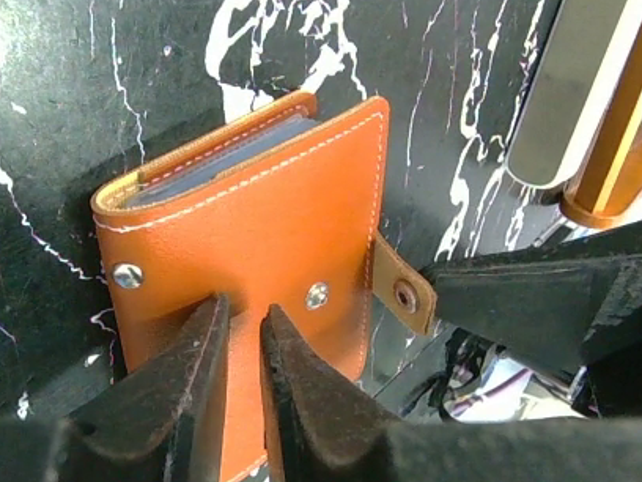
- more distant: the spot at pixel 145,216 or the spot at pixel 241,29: the spot at pixel 241,29
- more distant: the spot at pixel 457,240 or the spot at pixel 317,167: the spot at pixel 457,240
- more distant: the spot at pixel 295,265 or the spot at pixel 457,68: the spot at pixel 457,68
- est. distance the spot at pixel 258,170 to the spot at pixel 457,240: 21 cm
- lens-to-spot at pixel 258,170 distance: 13 cm
